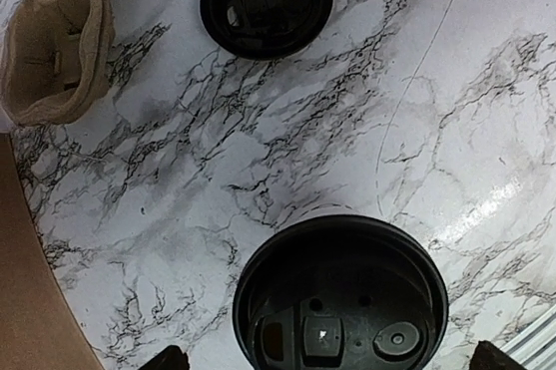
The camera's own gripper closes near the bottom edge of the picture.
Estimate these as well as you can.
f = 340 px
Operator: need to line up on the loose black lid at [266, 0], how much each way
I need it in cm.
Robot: 4 centimetres left, 12 centimetres up
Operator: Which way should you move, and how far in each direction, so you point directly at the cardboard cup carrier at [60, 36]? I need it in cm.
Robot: 22 centimetres left, 12 centimetres up
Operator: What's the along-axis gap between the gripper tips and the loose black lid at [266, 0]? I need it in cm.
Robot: 19 centimetres
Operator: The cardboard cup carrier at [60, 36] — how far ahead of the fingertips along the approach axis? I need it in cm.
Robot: 17 centimetres
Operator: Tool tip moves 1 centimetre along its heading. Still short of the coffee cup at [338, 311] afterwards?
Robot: yep
